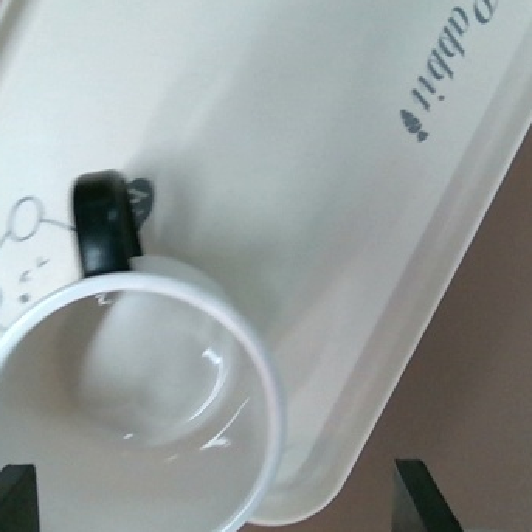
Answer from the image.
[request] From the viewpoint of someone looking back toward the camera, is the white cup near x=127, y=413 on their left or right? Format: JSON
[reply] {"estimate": "right"}
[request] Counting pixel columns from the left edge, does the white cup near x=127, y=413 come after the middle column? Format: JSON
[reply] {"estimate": "no"}
